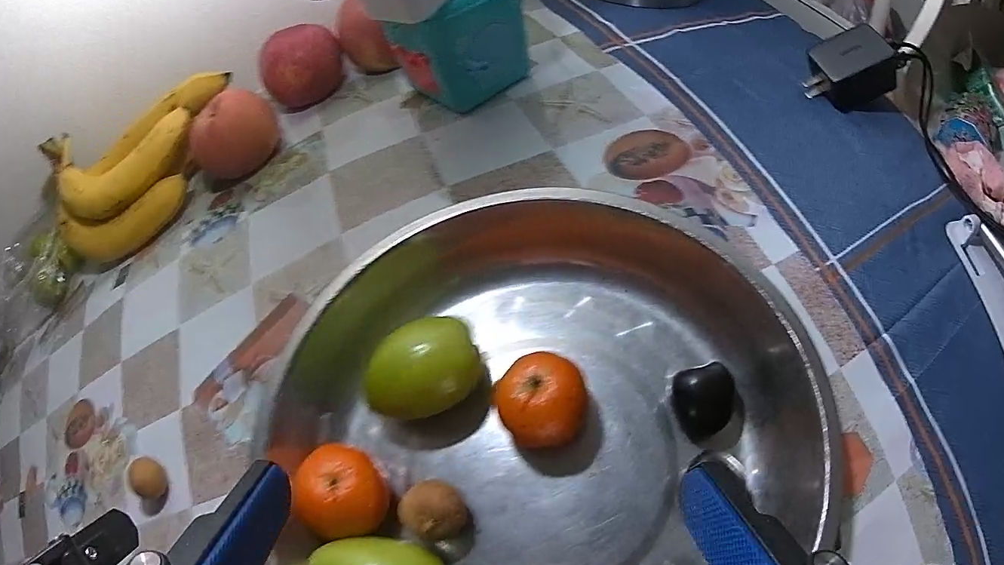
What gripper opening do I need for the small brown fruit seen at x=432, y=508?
I'd say 26 mm.

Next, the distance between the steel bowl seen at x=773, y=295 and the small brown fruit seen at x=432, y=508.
My estimate is 158 mm.

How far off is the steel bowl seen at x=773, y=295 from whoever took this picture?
That's 159 mm.

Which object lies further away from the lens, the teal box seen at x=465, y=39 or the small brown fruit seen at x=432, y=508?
That's the teal box.

